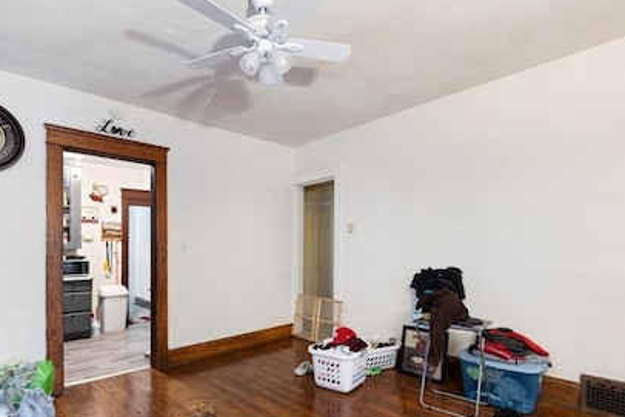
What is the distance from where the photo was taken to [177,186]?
384 cm

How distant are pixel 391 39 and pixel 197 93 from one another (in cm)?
174

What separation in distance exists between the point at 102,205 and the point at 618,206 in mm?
6516

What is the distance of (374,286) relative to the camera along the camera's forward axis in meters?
3.90

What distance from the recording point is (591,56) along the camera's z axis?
2.68 m

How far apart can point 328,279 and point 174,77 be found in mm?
2959

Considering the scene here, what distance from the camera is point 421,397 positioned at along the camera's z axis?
2615 millimetres

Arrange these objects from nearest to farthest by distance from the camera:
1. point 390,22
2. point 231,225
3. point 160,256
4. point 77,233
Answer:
point 390,22 → point 160,256 → point 231,225 → point 77,233

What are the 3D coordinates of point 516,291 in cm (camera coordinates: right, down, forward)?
(169, 71, 287)

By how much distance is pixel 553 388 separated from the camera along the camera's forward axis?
8.42 feet

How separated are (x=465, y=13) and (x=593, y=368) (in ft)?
8.46

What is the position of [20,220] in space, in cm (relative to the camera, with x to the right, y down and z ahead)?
(-234, 13, 288)

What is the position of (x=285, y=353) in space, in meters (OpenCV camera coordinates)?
(-0.31, 1.72, 3.98)

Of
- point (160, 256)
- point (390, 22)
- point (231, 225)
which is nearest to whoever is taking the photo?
point (390, 22)

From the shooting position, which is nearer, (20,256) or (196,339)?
(20,256)

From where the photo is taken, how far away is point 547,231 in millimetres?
2772

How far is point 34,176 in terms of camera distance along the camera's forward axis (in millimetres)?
2982

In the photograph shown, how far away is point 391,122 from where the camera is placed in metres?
3.92

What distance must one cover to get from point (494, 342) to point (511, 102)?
196cm

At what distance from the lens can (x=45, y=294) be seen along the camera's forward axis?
115 inches

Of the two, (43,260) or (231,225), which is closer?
(43,260)

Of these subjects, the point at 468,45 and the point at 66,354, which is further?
the point at 66,354

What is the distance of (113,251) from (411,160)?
5.06 m
